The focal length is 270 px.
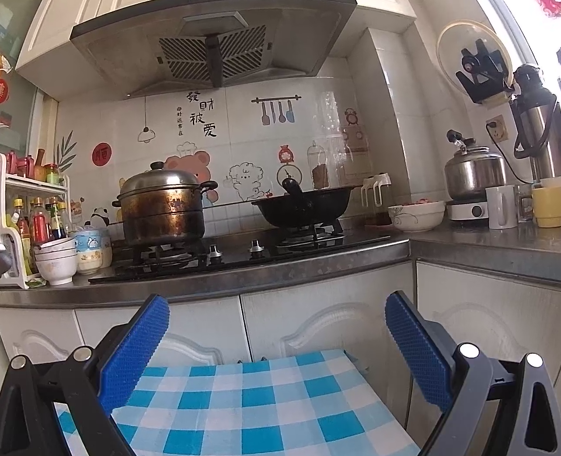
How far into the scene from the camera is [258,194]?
1064 mm

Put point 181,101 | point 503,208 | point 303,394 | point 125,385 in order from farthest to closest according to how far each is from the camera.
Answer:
1. point 181,101
2. point 503,208
3. point 303,394
4. point 125,385

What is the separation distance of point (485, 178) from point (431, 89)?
48.8cm

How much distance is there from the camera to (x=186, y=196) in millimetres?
708

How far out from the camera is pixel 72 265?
533mm

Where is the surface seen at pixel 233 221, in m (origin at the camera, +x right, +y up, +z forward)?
(-0.184, 0.026, 1.052)

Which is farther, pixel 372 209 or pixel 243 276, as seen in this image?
pixel 372 209

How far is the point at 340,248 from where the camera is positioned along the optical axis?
58.0 centimetres

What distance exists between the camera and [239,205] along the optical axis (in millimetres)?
1054

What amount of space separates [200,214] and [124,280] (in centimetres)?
31.9

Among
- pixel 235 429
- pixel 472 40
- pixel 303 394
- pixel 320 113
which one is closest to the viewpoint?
pixel 235 429

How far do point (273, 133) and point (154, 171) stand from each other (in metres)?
0.552

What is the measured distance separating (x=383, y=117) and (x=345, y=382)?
93.7 centimetres

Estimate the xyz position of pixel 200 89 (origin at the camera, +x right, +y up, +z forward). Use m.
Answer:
(-0.346, 0.591, 1.011)

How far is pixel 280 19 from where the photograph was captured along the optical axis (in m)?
0.678

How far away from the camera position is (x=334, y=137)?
3.619 ft

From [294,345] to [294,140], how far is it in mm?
811

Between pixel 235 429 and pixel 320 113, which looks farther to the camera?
pixel 320 113

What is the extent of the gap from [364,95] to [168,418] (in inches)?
49.80

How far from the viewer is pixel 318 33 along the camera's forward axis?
766mm

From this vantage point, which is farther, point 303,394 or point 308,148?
point 308,148

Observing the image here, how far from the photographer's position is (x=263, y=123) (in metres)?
1.057

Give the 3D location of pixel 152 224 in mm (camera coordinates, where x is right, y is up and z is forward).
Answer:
(-338, 9, 656)
